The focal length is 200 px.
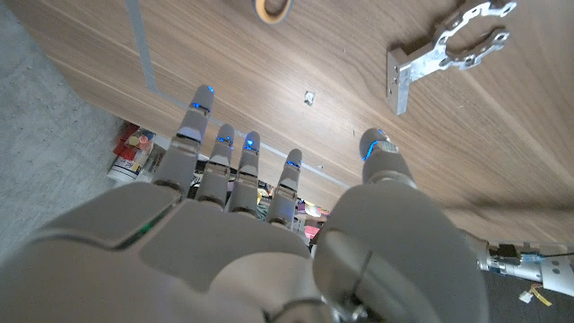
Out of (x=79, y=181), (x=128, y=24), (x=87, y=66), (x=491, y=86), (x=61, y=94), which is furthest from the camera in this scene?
(x=79, y=181)

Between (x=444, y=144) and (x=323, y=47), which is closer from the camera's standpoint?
(x=323, y=47)

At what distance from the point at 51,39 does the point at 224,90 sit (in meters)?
0.350

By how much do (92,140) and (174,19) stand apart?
0.773m

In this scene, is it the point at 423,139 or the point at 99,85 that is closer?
the point at 423,139

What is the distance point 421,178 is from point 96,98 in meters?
0.879

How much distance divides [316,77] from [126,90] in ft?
1.509

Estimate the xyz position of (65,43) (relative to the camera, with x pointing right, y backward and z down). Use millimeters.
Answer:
(-419, -383, -219)

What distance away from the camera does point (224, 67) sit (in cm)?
33.2

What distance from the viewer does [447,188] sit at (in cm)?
47.1

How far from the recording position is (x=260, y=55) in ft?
0.956

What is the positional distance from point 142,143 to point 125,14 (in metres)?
0.855

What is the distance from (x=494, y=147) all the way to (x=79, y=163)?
47.05 inches

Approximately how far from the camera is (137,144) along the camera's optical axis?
992 mm

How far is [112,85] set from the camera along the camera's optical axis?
47.3 centimetres

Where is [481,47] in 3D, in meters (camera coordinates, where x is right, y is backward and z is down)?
(0.203, -0.204, -0.113)

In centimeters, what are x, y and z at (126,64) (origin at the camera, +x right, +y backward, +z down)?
(-30.6, -38.9, -18.5)

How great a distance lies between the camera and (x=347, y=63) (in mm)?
266

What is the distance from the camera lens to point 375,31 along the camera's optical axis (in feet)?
0.736

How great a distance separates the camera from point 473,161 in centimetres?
36.4

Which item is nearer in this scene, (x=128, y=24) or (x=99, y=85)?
(x=128, y=24)

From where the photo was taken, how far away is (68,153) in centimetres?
67.3

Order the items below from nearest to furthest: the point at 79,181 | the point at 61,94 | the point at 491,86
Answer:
the point at 491,86 < the point at 61,94 < the point at 79,181
